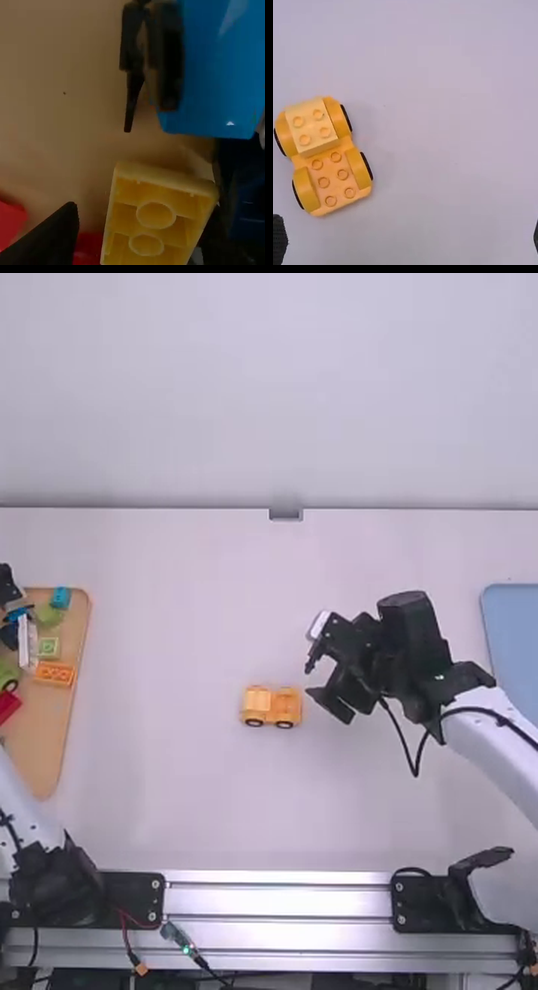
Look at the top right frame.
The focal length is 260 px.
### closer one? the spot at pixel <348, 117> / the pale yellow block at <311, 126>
The pale yellow block at <311, 126>.

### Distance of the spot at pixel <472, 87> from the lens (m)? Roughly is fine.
Approximately 0.28 m.

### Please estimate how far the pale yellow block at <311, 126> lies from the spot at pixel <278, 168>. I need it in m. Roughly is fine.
Approximately 0.06 m.

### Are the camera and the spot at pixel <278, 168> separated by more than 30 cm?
No.

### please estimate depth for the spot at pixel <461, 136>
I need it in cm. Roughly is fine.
Approximately 26 cm.

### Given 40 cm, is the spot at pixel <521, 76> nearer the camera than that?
Yes.

